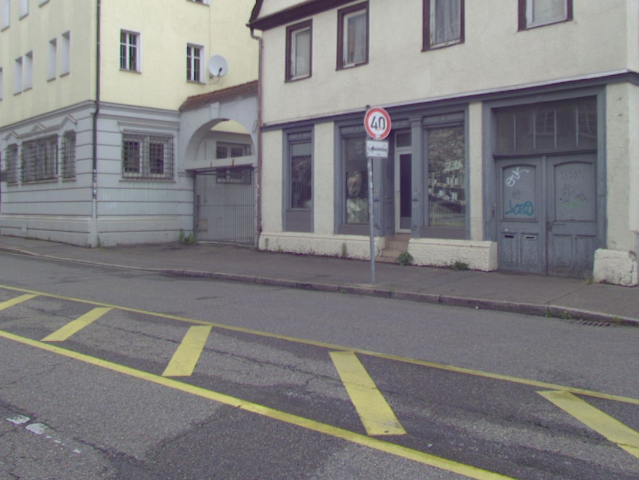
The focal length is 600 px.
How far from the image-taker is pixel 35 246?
1982 centimetres

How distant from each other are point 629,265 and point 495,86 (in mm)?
4237

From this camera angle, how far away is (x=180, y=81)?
20.4m

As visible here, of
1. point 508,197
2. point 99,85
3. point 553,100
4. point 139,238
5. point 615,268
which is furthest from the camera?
point 139,238

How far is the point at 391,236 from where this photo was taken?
1480 centimetres

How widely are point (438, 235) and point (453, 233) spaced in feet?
1.36

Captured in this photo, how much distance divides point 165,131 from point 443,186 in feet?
35.5

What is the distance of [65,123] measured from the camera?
19.6 metres

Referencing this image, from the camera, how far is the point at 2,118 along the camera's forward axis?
23.9 meters

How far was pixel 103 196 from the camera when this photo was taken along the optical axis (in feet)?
62.0

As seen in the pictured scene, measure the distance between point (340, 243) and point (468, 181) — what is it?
12.4 ft

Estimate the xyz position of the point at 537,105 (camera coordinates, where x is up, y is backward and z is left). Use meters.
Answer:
(2.59, -11.92, -4.30)

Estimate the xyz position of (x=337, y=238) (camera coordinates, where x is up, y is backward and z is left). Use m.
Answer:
(0.06, -15.44, -0.44)

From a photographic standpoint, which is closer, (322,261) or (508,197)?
(508,197)

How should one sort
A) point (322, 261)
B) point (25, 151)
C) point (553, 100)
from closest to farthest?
point (553, 100), point (322, 261), point (25, 151)

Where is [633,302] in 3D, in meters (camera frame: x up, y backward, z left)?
(-0.89, -9.29, -4.68)

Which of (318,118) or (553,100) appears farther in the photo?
(318,118)

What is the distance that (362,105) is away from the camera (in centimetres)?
1476

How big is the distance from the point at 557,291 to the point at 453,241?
10.5 feet

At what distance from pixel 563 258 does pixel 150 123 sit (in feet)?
45.5

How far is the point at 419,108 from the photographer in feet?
44.6

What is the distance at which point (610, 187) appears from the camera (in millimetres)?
10883

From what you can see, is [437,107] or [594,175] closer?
[594,175]
